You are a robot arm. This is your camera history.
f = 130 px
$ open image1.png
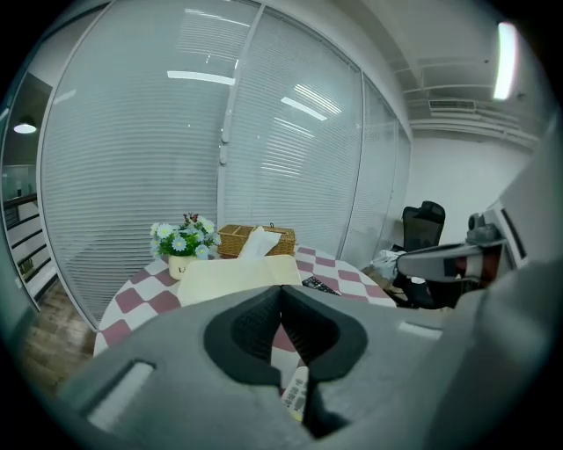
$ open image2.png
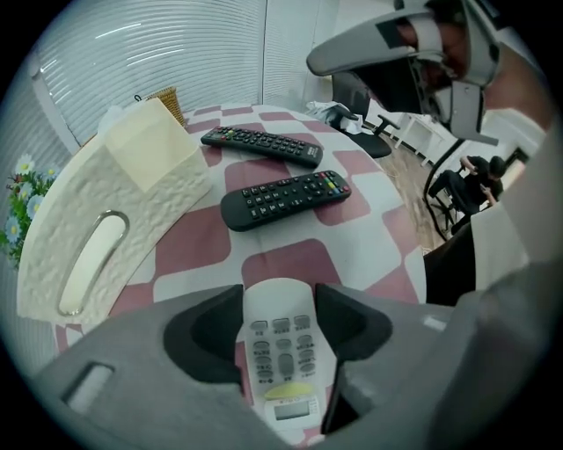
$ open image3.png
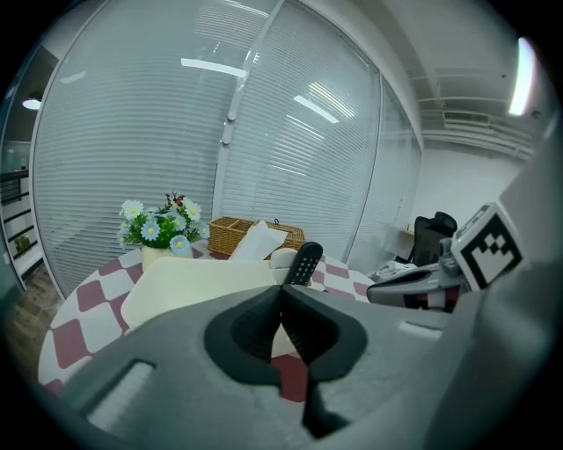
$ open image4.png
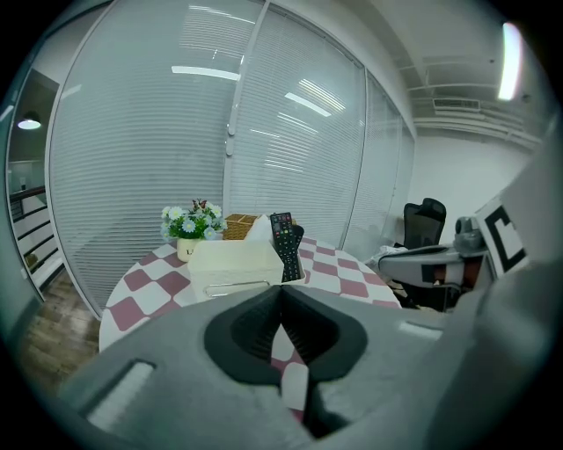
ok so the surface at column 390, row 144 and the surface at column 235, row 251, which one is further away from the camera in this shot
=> surface at column 390, row 144
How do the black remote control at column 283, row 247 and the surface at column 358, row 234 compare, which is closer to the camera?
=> black remote control at column 283, row 247
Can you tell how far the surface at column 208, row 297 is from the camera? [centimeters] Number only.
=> 21.8
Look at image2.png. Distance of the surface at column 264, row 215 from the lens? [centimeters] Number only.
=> 12.0
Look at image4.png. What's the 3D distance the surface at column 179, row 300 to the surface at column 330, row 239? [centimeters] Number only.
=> 113.5
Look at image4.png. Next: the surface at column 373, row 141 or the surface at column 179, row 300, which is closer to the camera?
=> surface at column 179, row 300
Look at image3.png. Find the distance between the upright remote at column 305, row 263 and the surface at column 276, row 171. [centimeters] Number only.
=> 49.2
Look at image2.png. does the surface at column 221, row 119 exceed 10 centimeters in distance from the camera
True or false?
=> True
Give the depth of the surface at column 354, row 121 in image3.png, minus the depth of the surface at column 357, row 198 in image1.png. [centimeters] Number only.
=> -43.5
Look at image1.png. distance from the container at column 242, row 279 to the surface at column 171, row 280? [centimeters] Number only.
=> 25.6
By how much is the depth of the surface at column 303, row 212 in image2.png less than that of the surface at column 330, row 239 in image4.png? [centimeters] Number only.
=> 100.1
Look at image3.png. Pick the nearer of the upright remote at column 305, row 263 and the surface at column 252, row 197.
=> upright remote at column 305, row 263
